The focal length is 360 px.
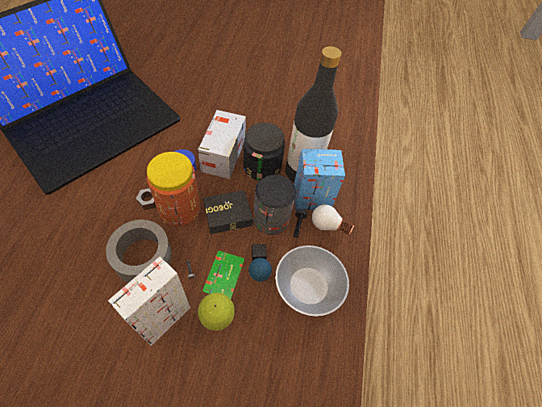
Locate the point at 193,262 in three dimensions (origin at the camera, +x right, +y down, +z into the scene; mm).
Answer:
(-148, 112, 678)

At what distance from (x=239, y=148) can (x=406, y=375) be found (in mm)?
912

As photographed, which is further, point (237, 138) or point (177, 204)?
point (237, 138)

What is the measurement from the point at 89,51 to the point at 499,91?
1999 millimetres

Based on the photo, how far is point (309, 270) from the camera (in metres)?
0.684

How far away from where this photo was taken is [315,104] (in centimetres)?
62.2

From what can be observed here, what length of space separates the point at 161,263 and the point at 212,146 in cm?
31.6

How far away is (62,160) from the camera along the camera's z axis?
766mm

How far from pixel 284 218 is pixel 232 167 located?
191mm

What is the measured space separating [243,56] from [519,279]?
4.170ft

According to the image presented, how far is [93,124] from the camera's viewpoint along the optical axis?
0.828 m

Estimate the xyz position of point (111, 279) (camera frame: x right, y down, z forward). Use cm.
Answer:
(-29.6, 14.0, 64.6)

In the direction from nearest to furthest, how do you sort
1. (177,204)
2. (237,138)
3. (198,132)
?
(177,204) → (237,138) → (198,132)

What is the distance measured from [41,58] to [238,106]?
468 millimetres

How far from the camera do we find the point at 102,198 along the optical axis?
28.97 inches

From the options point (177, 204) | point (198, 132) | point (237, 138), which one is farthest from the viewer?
point (198, 132)

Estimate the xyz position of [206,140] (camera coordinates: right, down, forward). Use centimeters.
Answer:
(-13.7, -13.3, 74.3)

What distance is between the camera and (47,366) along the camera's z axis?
0.560m

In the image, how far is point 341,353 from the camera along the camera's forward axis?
0.614m

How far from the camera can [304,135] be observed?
67.2 cm

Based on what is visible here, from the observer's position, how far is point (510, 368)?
1.215 metres

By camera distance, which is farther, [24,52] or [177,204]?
[24,52]

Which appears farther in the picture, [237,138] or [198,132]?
[198,132]
